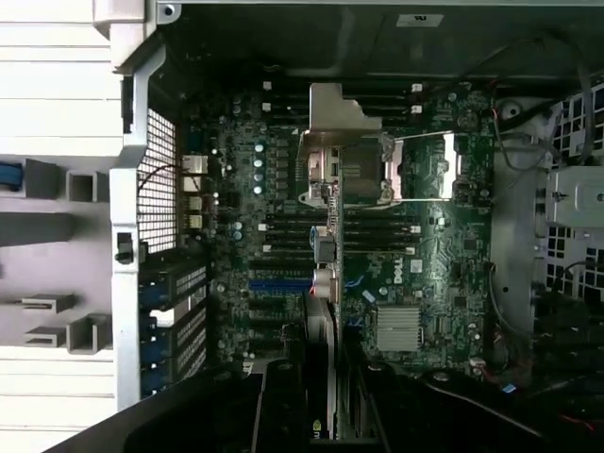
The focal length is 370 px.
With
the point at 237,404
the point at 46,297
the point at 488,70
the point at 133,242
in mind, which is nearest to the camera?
the point at 237,404

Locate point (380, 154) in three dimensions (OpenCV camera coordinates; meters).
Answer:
(0.079, -0.076, 0.368)

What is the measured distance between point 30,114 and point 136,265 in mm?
292

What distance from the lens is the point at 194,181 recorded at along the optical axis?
0.345 m

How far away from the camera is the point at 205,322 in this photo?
1.219 ft

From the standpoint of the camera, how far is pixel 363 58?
12.86 inches

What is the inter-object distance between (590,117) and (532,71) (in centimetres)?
8.3

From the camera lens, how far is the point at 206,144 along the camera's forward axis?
0.372 m

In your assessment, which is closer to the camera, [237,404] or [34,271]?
[237,404]

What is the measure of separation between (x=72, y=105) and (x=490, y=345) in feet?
1.662

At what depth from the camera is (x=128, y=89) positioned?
9.43 inches

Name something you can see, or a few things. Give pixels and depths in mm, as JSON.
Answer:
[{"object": "gpu", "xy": [323, 283], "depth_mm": 156}, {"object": "motherboard", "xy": [444, 274], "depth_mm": 375}, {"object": "processor socket", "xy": [415, 176], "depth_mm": 371}]

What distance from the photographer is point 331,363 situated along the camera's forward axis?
5.29 inches

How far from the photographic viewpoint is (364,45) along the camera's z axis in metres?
0.301

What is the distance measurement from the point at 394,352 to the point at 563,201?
0.205m

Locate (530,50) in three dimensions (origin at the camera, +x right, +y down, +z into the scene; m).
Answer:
(0.186, -0.146, 0.297)

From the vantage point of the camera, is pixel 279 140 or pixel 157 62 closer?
pixel 157 62

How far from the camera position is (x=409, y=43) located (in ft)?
0.968
